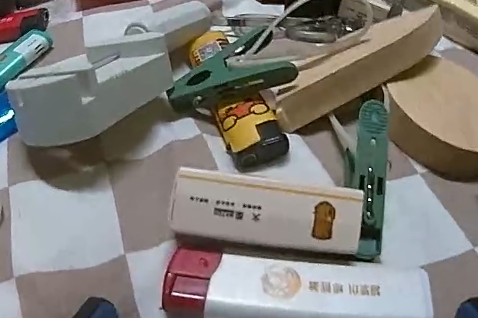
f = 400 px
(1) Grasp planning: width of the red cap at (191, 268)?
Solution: about 0.013 meters
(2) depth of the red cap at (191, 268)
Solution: about 0.110 meters
